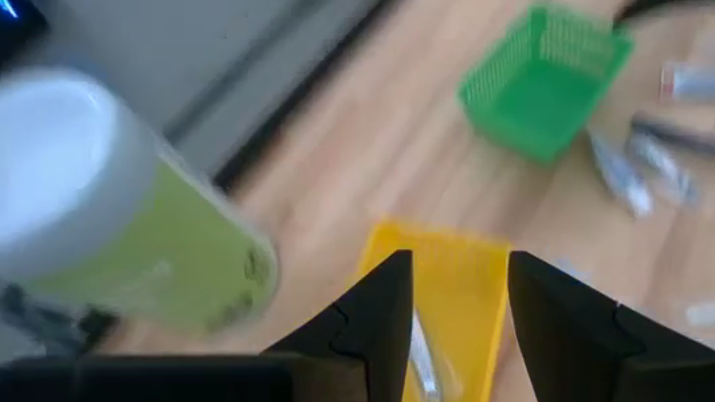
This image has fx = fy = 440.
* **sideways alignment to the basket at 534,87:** right: 10.7 centimeters
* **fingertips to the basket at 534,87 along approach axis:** 38.0 centimeters
